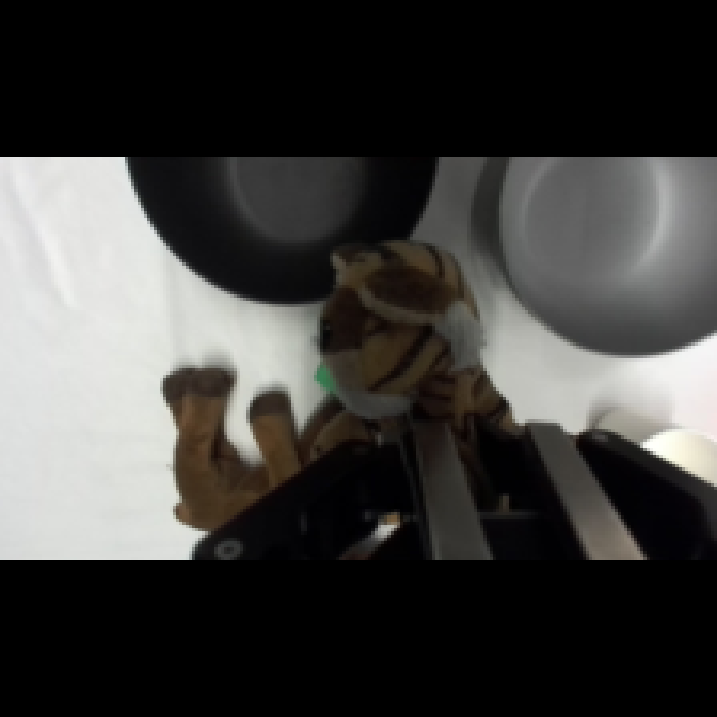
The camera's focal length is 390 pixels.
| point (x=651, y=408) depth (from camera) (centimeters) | 31.0 |
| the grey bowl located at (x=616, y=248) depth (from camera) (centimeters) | 28.1 |
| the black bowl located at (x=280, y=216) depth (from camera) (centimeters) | 27.7 |
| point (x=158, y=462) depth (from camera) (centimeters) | 32.4 |
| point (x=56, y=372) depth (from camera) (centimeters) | 30.6 |
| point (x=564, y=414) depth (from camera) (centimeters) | 31.2 |
